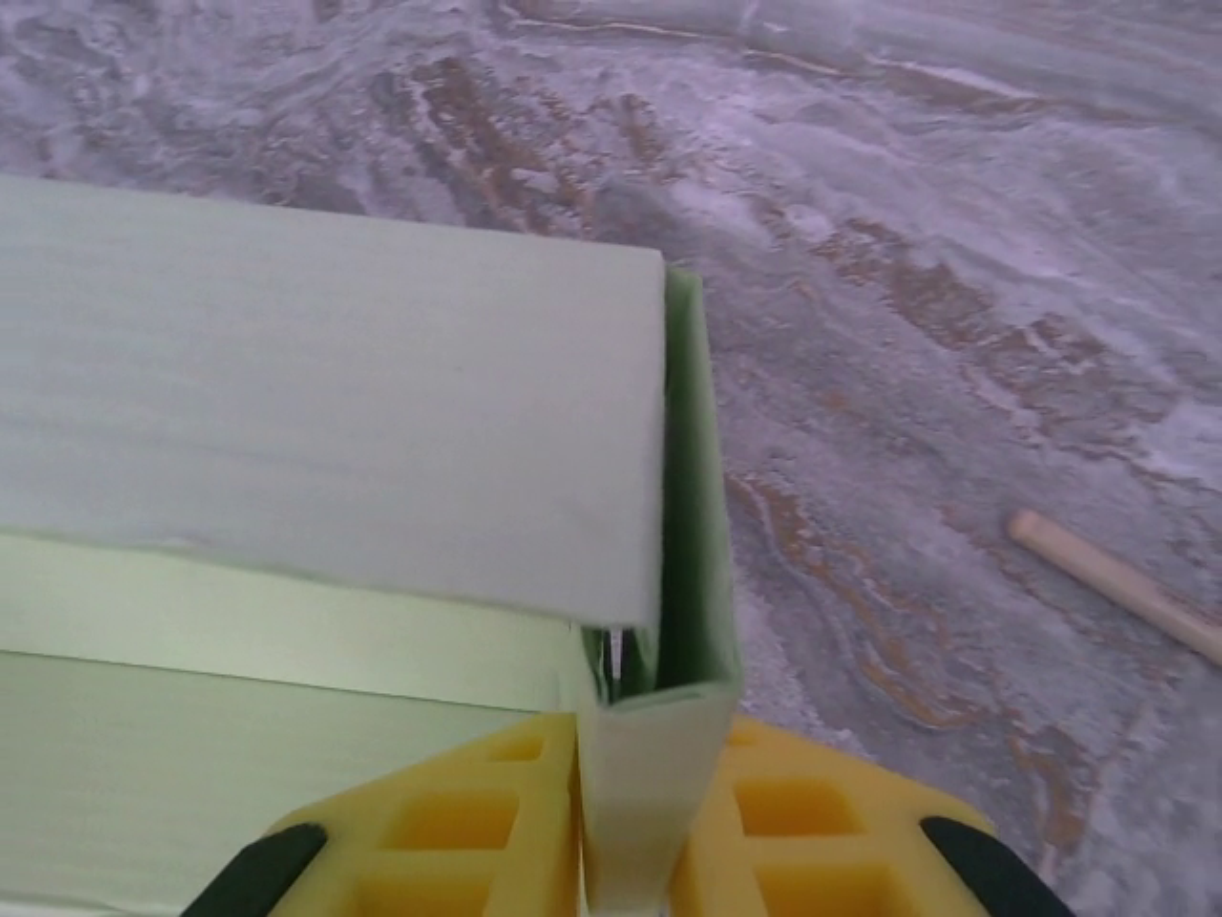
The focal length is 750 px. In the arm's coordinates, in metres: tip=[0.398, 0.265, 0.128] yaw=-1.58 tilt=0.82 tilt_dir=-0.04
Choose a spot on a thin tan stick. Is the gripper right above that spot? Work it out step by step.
Thin tan stick: pixel (1117, 579)
Going straight down, the gripper lands at: (621, 741)
Error right in the picture ≈ 0.147 m
Error up in the picture ≈ 0.043 m
Picture right, in the arm's axes = (cos(yaw), sin(yaw)) = (cos(-1.58), sin(-1.58)) = (-0.009, -1.000)
Picture up, in the arm's axes = (-sin(yaw), cos(yaw)) = (1.000, -0.009)
Move = error right * picture right + error up * picture up = 0.147 * (-0.009, -1.000) + 0.043 * (1.000, -0.009) = (0.042, -0.147) m
Target = tip + move = (0.398, 0.265) + (0.042, -0.147) = (0.440, 0.118) m
Distance to move = sqrt(0.042^2 + (-0.147)^2) = 0.153 m
Lined up (within 0.02 m)? 0.153 >= 0.02, so no
